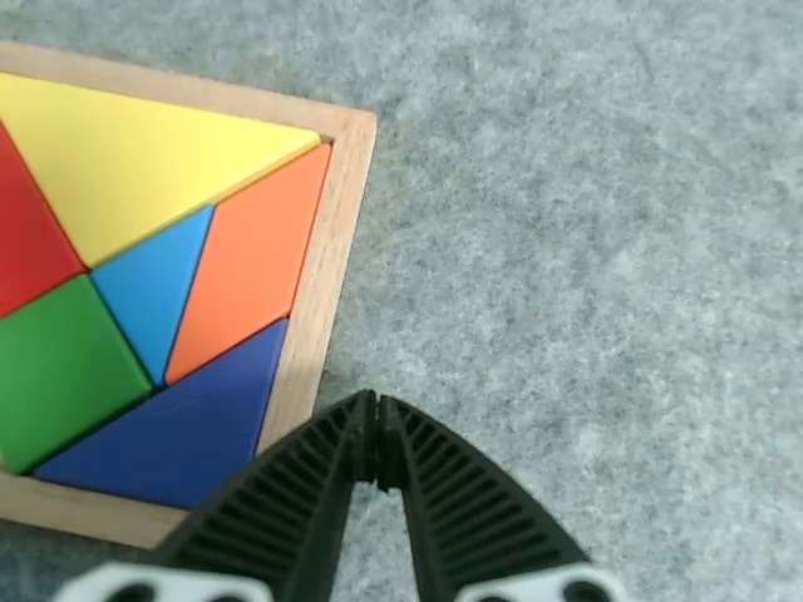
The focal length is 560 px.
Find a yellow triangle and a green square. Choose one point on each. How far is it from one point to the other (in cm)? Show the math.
Yellow triangle: pixel (121, 166), depth ≈ 14.9 cm
Green square: pixel (70, 373), depth ≈ 13.4 cm
Difference across the image ≈ 5.3 cm
Depth difference = 14.9 − 13.4 = 1.5 cm
Distance = √(difference across the image² + depth difference²) = √(5.3² + 1.5²) = 5.5 cm
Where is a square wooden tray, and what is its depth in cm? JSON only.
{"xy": [31, 502], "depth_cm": 12.8}
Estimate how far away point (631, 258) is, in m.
0.159
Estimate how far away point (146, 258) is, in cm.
14.3
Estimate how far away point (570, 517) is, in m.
0.142
